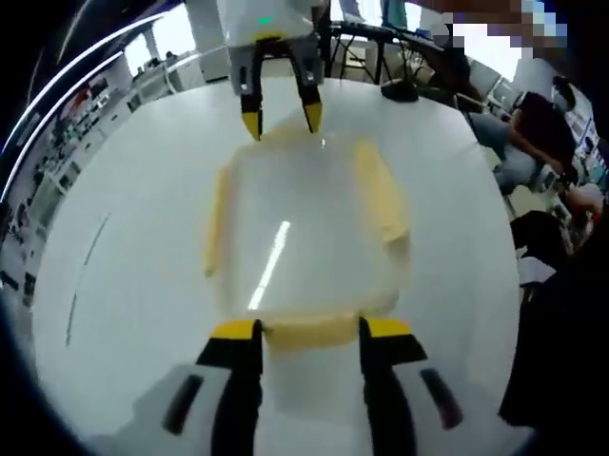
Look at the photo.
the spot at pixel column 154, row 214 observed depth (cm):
19.6
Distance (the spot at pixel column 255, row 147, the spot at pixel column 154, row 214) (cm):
15.6
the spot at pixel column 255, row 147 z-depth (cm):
23.7
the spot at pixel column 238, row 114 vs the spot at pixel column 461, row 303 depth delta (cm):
17.2
